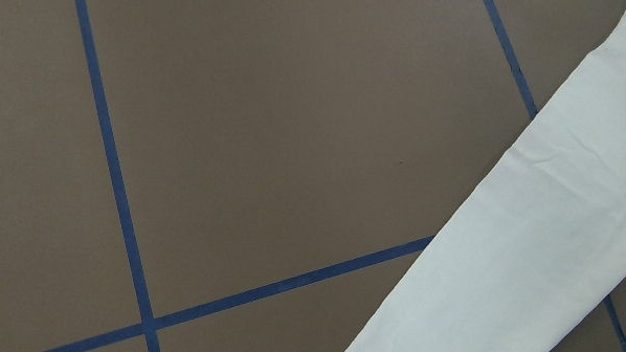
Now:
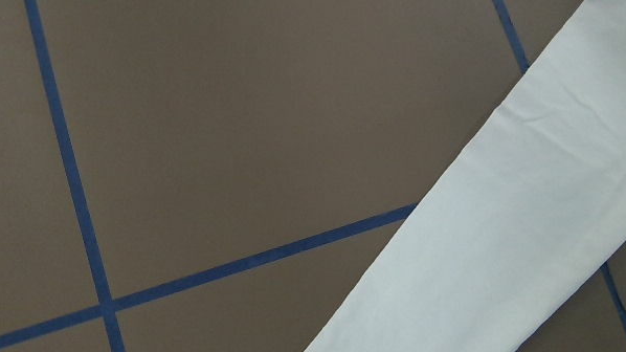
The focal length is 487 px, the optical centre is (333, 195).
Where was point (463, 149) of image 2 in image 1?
[476, 187]
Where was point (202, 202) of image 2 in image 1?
[237, 231]
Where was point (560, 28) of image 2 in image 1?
[566, 78]
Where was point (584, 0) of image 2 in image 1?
[588, 53]
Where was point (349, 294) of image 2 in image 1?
[370, 319]
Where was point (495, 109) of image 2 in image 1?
[506, 151]
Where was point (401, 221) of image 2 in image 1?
[418, 253]
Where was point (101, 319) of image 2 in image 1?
[142, 336]
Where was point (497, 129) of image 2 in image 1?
[508, 169]
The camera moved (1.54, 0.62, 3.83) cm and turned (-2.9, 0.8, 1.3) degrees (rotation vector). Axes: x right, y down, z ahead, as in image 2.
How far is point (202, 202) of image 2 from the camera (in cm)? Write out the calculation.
Match in image 1: (237, 231)
Lens distortion: small
Corrected for the turn = (237, 231) rotated by (2.9, -0.8, -1.3) degrees = (231, 209)
Disparity in x = 231 - 202 = 29 px
Pixels from centre = 231 - 333 = -102 px
Depth = (focal length * move right - pixels from centre * move ahead) / disparity = (487 * 1.54 - (-102) * 3.83) / 29 = (749.98 - (-390.66)) / 29 = 1140.64 / 29 = 39.3 cm
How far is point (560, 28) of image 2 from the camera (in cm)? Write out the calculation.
Match in image 1: (566, 78)
Lens distortion: small
Corrected for the turn = (566, 78) rotated by (2.9, -0.8, -1.3) degrees = (558, 47)
Disparity in y = 47 - 28 = 19 px
Pixels from centre = 47 - 195 = -148 px
Depth = (focal length * move down - pixels from centre * move ahead) / disparity = (487 * 0.62 - (-148) * 3.83) / 19 = (301.94 - (-566.84)) / 19 = 868.78 / 19 = 45.7 cm
